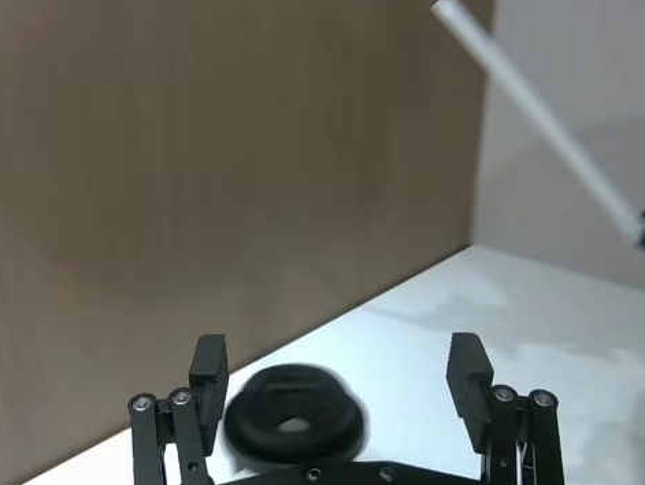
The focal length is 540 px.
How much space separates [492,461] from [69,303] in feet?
1.14

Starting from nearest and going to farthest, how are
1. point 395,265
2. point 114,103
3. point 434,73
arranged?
point 114,103 < point 434,73 < point 395,265

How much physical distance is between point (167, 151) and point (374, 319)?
0.33 meters

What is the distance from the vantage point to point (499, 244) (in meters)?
0.86

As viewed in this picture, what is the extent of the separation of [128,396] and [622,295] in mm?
632

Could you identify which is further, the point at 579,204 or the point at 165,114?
the point at 579,204

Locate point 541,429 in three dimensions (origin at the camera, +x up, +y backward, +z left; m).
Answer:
(-0.051, -0.147, -0.060)

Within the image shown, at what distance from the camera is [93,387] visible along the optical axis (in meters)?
0.43

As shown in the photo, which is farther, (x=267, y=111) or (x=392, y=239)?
(x=392, y=239)

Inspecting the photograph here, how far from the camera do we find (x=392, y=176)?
0.67m

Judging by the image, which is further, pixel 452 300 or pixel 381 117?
pixel 452 300

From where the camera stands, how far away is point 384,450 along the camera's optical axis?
1.445 feet

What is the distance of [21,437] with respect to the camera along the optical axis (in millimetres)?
395

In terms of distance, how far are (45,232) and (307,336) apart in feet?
1.04

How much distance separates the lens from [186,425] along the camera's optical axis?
0.493 ft

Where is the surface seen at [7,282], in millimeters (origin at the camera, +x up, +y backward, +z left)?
(-27, -361, 213)

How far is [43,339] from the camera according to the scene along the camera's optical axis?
39.0 cm

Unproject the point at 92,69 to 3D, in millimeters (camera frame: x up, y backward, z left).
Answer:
(119, -367, 158)

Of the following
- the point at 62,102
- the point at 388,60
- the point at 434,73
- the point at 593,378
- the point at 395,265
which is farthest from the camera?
the point at 395,265

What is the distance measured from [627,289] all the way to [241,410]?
63.4 cm

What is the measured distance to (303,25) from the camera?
500mm

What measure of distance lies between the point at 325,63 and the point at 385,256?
276 mm

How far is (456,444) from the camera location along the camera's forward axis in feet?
1.48
